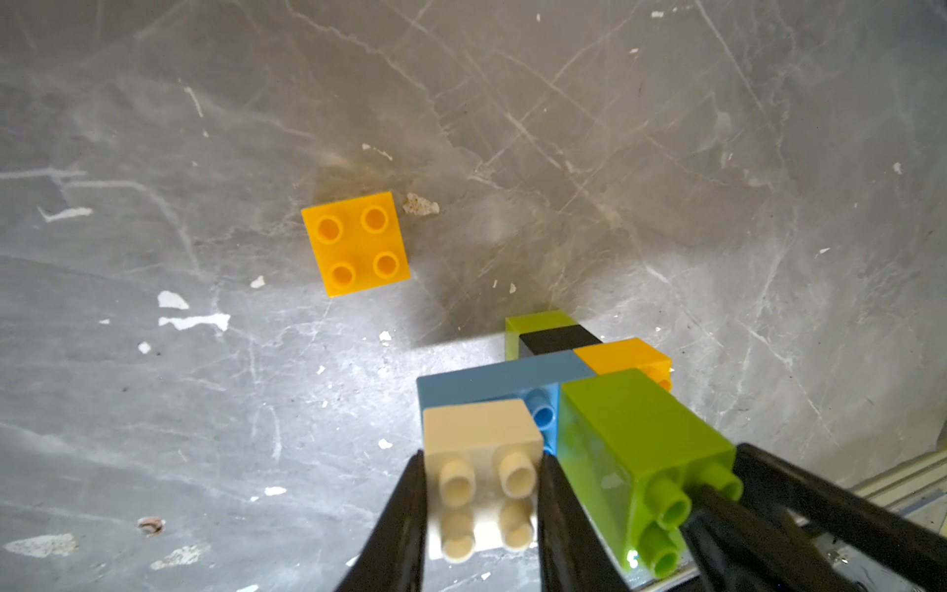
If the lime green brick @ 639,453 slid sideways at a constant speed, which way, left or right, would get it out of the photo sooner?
right
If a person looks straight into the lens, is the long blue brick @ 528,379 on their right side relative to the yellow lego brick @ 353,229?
no
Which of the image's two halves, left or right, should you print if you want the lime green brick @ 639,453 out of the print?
left
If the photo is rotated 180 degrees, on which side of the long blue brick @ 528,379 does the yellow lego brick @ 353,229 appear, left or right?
right
